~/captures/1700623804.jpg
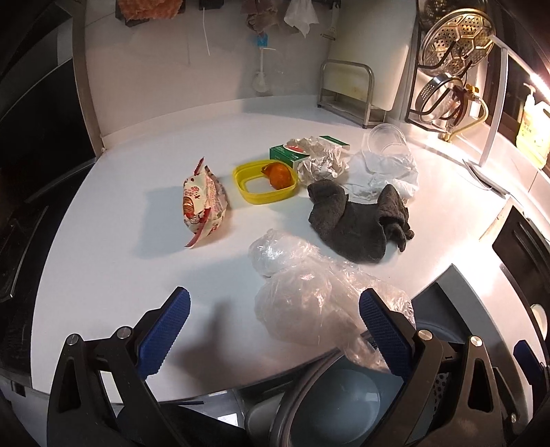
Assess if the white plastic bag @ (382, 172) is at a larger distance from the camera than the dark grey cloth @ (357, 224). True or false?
True.
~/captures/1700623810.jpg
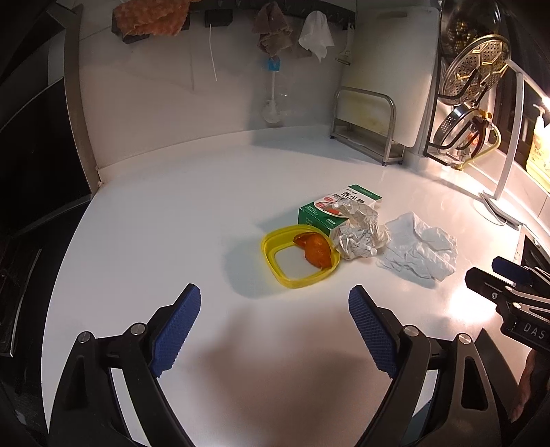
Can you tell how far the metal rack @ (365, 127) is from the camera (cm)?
45.2 centimetres.
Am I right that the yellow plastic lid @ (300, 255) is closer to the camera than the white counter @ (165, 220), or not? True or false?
True.
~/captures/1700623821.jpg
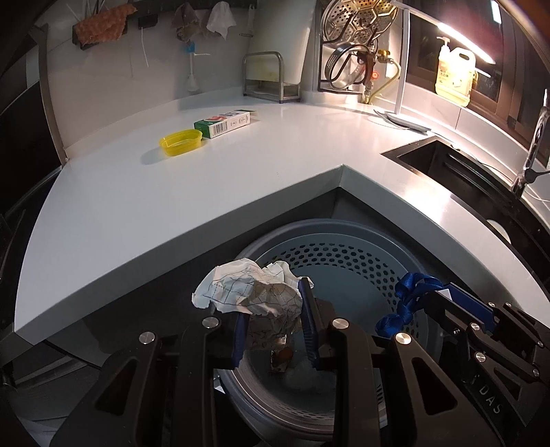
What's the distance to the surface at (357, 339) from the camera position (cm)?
6.6 centimetres.
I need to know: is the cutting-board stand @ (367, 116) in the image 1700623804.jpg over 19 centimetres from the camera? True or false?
True.
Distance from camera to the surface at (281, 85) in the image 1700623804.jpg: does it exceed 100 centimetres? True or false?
False.
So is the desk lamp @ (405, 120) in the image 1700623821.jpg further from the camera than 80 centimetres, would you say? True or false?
False.
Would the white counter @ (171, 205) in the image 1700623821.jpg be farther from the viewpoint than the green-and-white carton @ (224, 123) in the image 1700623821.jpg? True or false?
False.
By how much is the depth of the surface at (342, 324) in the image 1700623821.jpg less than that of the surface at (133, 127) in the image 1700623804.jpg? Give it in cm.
34.7 centimetres.
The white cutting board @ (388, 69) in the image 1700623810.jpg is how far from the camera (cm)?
32.7 centimetres.
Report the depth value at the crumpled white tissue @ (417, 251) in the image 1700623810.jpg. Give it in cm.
19.8 centimetres.
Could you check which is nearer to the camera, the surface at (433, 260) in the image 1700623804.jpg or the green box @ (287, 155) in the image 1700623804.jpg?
The surface at (433, 260) in the image 1700623804.jpg.
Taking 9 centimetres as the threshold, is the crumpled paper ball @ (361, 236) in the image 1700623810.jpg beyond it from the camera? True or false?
True.
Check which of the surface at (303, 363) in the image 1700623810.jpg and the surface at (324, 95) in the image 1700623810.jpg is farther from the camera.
The surface at (324, 95) in the image 1700623810.jpg.
